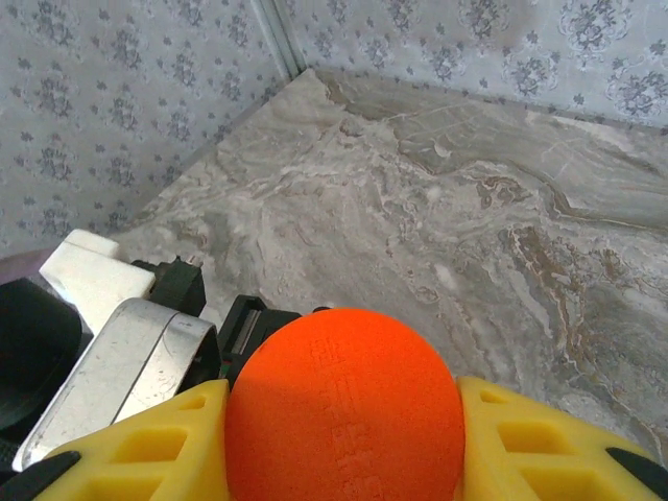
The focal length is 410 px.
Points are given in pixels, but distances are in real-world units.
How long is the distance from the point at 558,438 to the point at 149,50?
2.234 feet

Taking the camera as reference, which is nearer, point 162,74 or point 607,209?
point 607,209

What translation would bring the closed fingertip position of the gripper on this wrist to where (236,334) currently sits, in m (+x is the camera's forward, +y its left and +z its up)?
(0.071, 0.041, 0.002)

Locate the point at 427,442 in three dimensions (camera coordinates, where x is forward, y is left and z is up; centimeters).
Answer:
(7.1, -1.6, -3.3)

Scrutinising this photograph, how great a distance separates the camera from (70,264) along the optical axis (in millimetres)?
110

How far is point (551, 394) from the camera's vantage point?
0.976 ft

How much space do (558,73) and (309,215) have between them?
12.69 inches

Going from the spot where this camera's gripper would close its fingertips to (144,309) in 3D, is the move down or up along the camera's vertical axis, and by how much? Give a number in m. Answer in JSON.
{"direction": "up", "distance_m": 0.021}

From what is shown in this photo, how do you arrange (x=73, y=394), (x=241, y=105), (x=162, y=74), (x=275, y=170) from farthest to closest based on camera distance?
(x=241, y=105) → (x=162, y=74) → (x=275, y=170) → (x=73, y=394)

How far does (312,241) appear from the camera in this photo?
0.459m

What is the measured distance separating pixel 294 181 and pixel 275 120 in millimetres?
164

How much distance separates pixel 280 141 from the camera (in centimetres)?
60.1

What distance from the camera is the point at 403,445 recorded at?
6.9cm

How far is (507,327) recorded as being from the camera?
1.106 ft

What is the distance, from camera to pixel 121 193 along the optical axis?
635mm

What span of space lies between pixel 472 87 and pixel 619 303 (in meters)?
0.341

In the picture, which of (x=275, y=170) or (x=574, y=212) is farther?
(x=275, y=170)

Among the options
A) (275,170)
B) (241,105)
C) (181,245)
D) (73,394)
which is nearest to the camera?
(73,394)

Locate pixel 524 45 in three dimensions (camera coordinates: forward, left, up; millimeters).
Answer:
(454, -213, 231)

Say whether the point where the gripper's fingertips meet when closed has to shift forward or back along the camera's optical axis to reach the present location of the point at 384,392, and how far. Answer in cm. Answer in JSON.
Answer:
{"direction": "back", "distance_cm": 1.9}

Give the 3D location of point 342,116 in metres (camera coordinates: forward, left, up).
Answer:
(0.595, -0.011, 0.197)

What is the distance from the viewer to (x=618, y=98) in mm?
427

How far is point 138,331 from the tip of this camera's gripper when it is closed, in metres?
0.049

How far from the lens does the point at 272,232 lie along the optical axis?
1.598 ft

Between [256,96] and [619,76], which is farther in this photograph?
[256,96]

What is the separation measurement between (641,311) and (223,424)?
0.354 m

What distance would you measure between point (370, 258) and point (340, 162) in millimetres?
167
